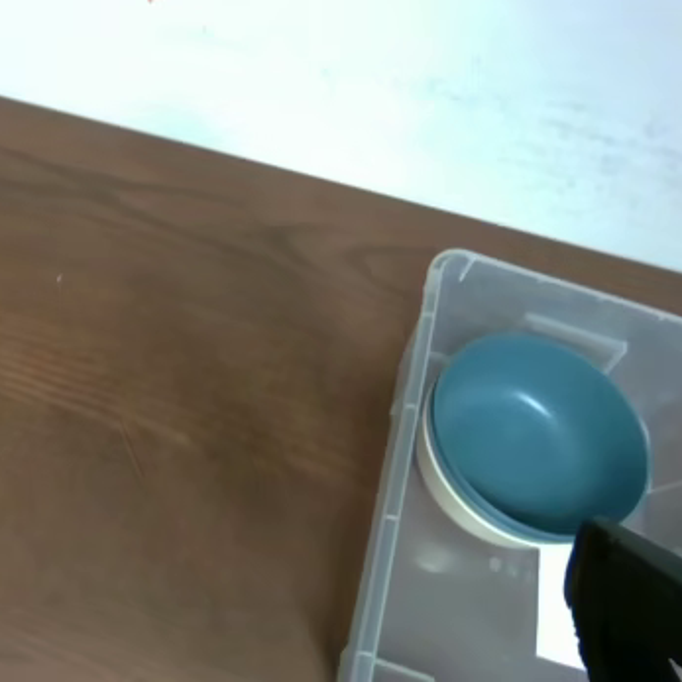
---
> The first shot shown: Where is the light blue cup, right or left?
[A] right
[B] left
A
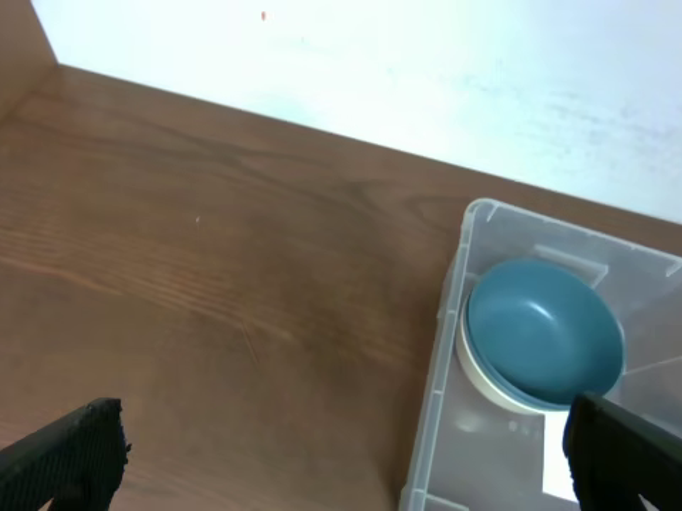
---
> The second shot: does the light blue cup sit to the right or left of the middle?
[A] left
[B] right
B
